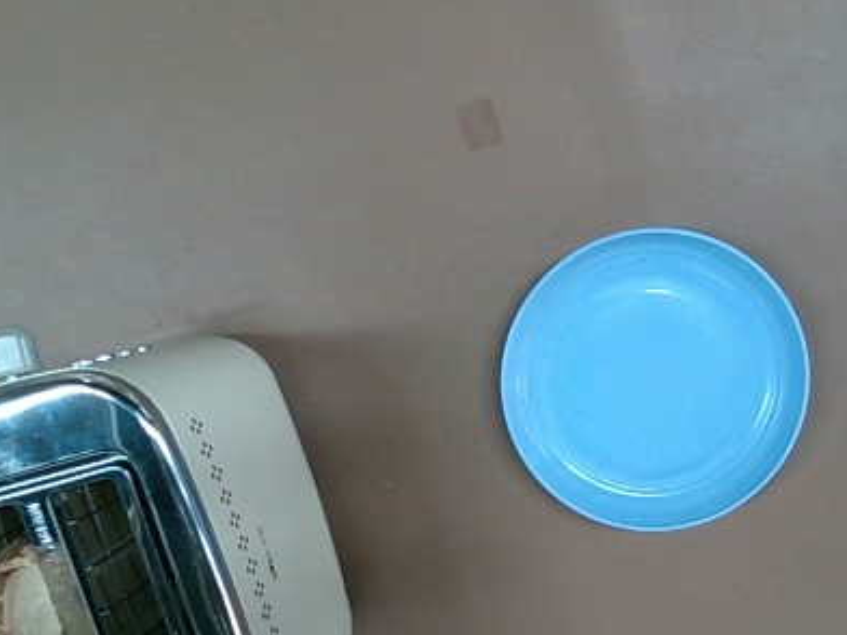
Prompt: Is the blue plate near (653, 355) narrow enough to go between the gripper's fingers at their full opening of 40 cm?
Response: yes

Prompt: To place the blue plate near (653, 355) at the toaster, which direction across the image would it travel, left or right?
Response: left

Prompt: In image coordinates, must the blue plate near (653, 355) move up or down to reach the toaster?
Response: down

